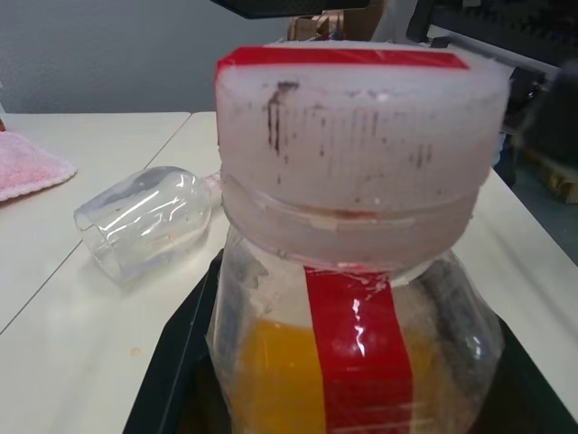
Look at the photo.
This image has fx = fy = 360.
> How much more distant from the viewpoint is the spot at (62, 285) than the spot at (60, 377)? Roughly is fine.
Estimated 6 cm.
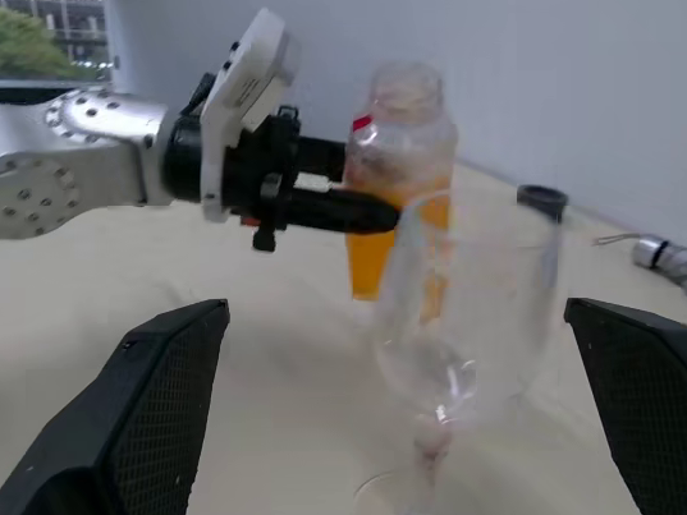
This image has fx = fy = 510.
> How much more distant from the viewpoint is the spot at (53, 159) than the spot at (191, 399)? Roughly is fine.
Estimated 19 cm.
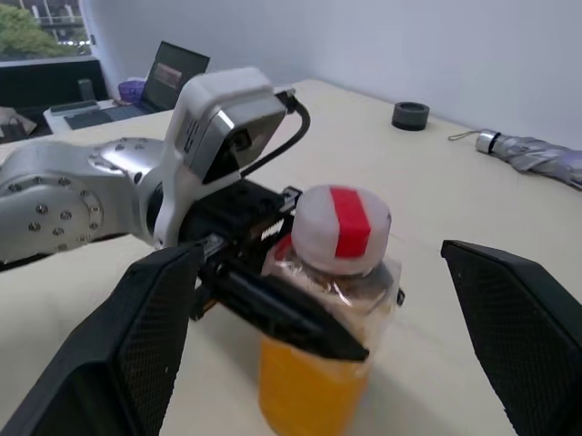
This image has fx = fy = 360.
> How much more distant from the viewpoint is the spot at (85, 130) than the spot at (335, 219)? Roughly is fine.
Estimated 58 cm.
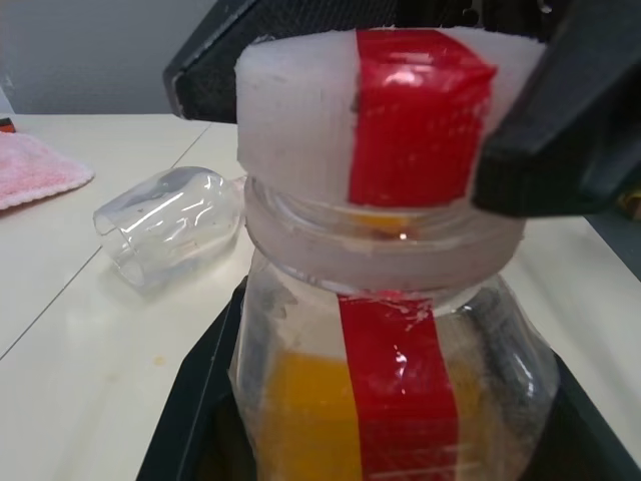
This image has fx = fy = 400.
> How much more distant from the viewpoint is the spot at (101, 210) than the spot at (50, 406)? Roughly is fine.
Estimated 4 cm.
